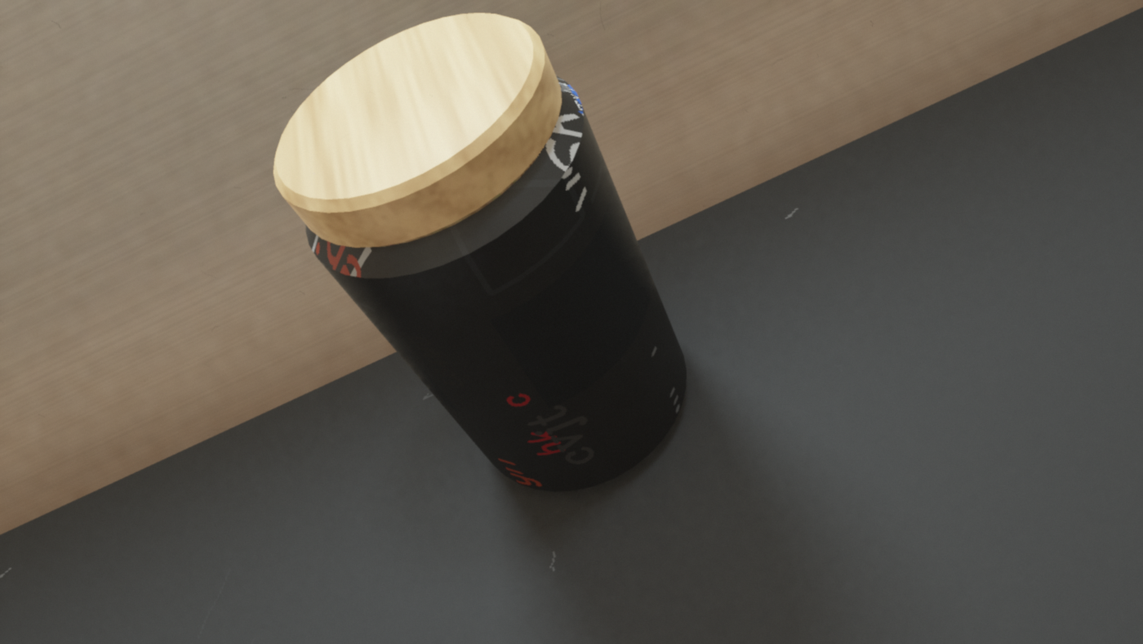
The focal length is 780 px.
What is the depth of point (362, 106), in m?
0.190
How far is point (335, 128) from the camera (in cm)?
18.8
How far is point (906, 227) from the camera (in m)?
0.278
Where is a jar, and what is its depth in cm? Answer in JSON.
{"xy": [489, 247], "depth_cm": 17.4}
